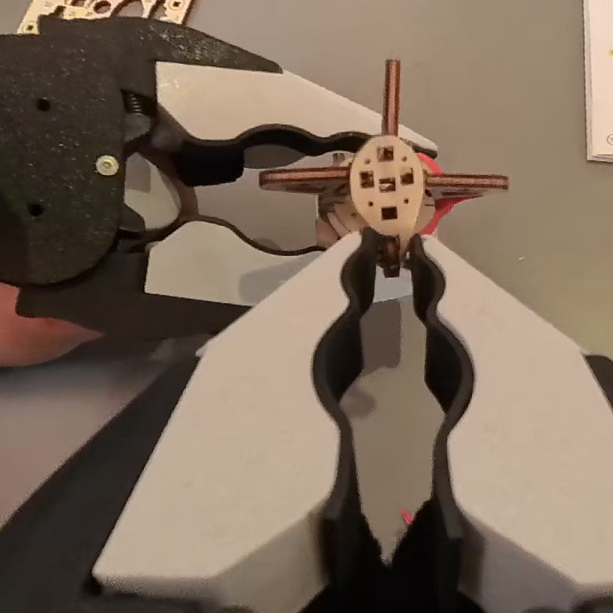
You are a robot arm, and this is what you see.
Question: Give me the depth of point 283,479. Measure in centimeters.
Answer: 7.7 cm

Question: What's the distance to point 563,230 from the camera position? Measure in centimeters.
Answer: 28.0 cm

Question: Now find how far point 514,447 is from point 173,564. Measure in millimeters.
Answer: 43 mm

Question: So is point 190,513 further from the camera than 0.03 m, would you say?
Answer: yes

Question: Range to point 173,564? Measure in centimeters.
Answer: 6.9 cm

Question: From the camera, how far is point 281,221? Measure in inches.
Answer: 12.1 in

